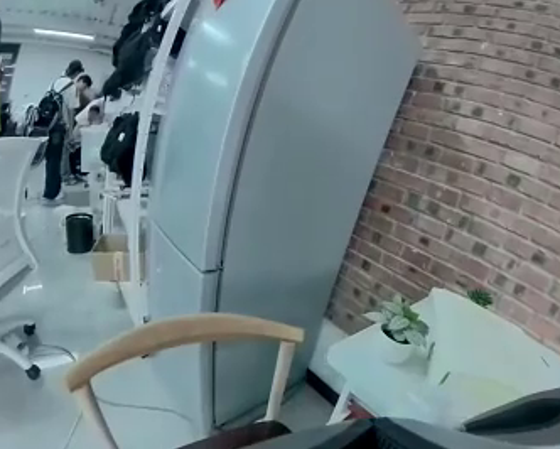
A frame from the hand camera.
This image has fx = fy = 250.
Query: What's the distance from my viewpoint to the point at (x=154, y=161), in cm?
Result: I'd say 91.6 cm.
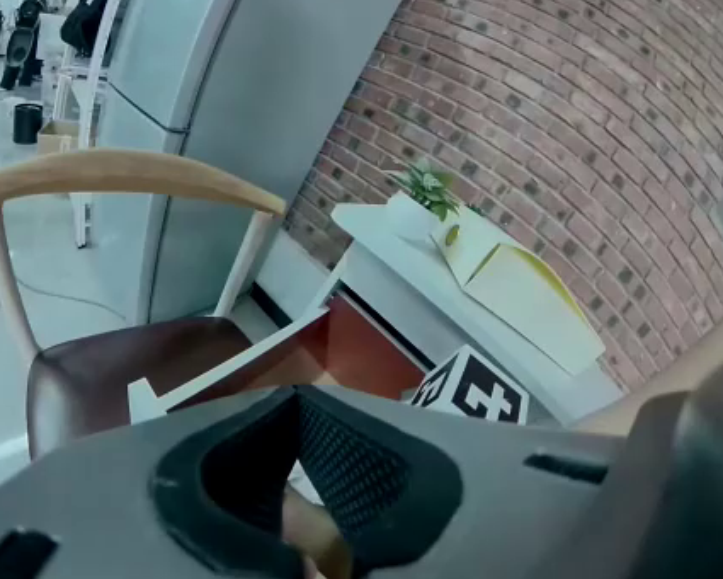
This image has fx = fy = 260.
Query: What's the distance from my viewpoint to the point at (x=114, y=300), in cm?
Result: I'd say 61.6 cm.
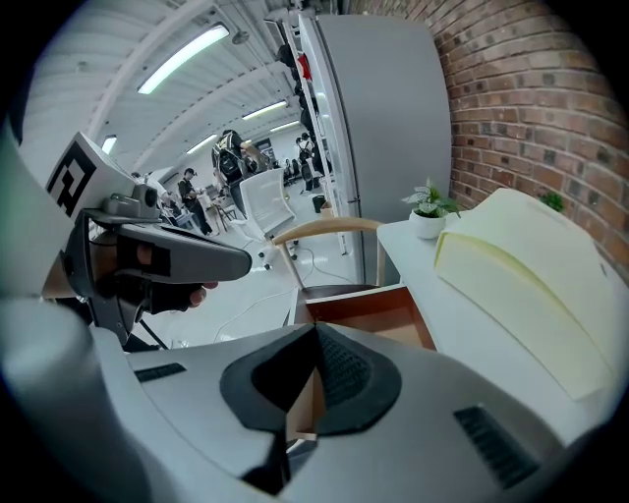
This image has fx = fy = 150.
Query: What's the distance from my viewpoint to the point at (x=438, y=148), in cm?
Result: I'd say 48.1 cm.
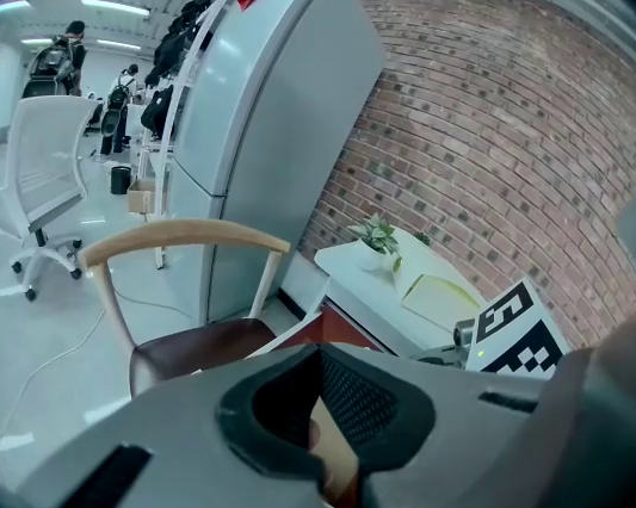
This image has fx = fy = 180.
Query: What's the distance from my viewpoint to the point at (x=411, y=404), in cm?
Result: I'd say 4.7 cm.
